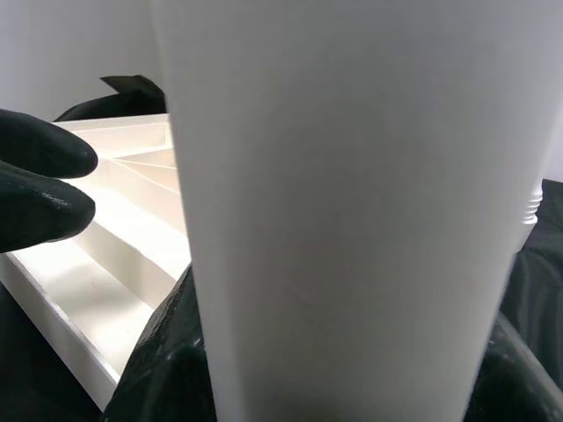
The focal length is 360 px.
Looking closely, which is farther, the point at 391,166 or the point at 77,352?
the point at 77,352

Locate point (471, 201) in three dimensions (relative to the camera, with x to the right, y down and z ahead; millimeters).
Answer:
(28, -1, 51)

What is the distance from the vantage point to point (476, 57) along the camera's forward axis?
0.04 meters

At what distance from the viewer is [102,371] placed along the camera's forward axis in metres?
0.14

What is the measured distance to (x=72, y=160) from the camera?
159mm

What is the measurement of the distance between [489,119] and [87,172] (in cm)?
16.8

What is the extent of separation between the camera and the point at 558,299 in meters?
0.23

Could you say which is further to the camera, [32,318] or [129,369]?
[32,318]

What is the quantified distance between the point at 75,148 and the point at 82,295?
94 millimetres

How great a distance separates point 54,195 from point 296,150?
87 mm

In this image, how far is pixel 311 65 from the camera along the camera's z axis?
0.04m

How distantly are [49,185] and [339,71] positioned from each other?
0.316 ft

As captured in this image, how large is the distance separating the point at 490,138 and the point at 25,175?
0.12m

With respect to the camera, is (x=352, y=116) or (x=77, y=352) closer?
(x=352, y=116)

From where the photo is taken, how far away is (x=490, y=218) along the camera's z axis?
0.173ft

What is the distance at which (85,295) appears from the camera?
207 mm

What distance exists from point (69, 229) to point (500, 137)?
114 millimetres

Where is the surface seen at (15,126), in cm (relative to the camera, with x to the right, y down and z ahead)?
(-11.1, -3.4, 14.8)

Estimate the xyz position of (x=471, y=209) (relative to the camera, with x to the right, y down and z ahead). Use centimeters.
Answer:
(2.8, 0.0, 5.1)

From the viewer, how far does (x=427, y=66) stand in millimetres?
44

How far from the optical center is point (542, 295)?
23.5cm
